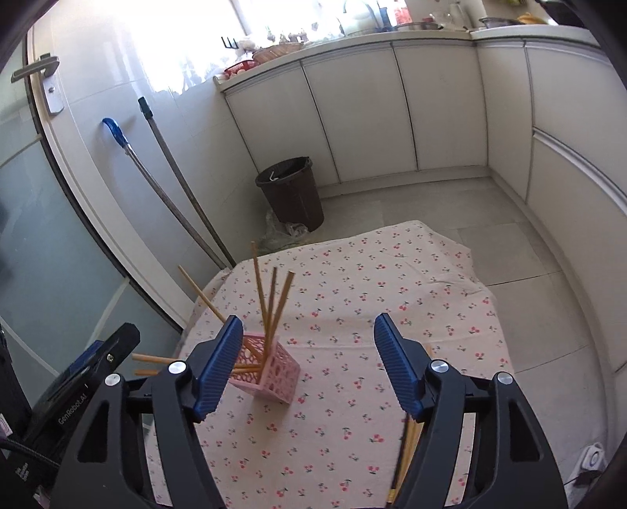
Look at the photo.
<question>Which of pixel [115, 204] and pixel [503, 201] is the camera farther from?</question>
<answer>Pixel [503, 201]</answer>
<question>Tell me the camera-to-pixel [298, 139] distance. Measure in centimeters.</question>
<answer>Approximately 104.3 cm</answer>
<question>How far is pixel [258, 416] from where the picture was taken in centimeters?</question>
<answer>Approximately 30.7 cm</answer>
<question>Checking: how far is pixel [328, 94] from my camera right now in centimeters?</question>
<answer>Approximately 87.3 cm</answer>
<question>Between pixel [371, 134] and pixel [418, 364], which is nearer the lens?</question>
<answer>Pixel [418, 364]</answer>
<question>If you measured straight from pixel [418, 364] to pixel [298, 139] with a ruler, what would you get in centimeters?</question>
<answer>Approximately 114.3 cm</answer>
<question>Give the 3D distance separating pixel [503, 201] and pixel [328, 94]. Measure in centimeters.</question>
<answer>Approximately 93.2 cm</answer>
